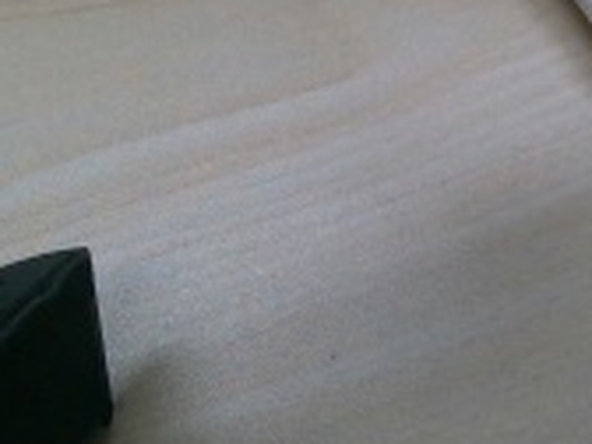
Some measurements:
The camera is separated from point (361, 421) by 9.6 cm.
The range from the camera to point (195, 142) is 11.8 cm.
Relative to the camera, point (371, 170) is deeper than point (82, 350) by 2.8 cm.
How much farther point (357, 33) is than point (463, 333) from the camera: 2.5 cm.
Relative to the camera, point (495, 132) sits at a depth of 11.2 cm.
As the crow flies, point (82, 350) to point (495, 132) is 6.5 cm.
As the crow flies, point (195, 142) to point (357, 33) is 3.2 cm.
